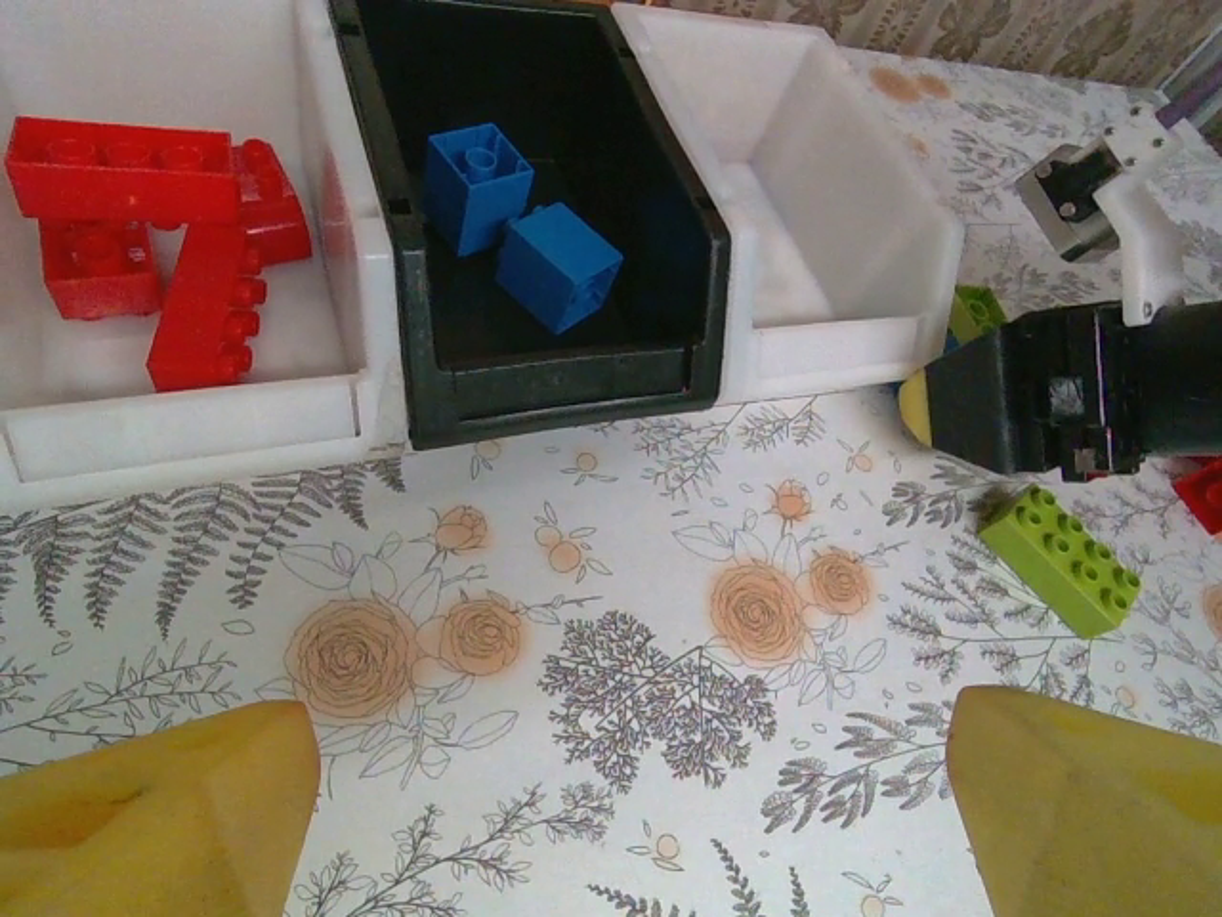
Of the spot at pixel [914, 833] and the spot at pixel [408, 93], the spot at pixel [408, 93] is higher.
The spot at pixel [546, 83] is 5.1 cm above the table.
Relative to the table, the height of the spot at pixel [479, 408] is 3.9 cm.
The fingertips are 15.6 cm off the table.
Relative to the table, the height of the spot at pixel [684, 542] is 0.0 cm.
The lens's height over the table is 24.9 cm.
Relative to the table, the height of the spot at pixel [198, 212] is 3.9 cm.
